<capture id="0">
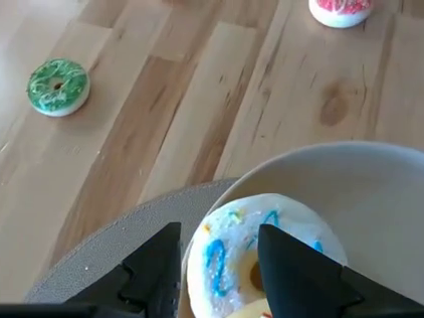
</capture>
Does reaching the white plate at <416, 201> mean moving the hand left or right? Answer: right
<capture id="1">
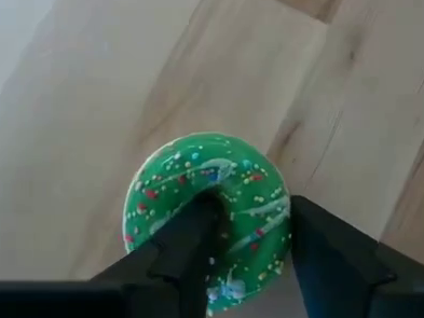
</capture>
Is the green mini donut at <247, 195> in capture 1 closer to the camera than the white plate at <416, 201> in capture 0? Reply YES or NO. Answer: YES
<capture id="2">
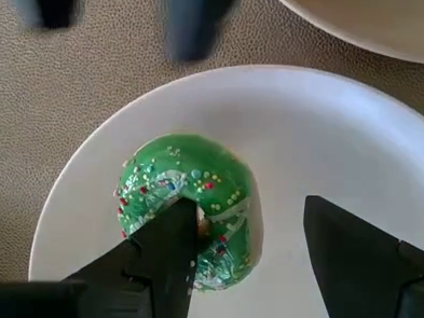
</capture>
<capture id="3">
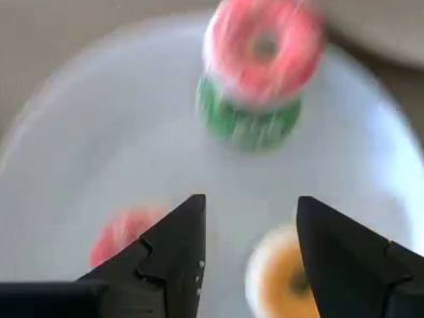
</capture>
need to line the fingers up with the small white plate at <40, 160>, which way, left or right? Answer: left
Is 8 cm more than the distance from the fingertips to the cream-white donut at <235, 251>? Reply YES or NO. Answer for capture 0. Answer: YES
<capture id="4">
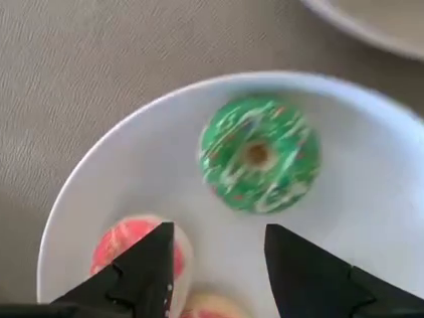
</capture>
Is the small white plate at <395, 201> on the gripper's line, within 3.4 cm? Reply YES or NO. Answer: NO
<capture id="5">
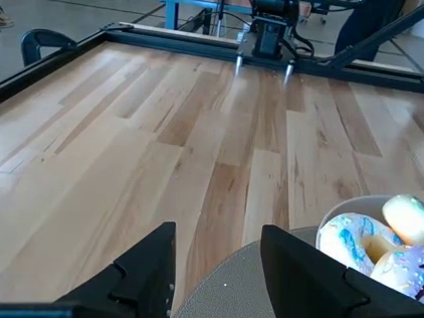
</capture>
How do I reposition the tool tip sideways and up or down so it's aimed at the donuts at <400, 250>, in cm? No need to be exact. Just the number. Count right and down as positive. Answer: +12, +6
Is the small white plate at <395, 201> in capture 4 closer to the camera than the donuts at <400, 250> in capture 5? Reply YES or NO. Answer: YES
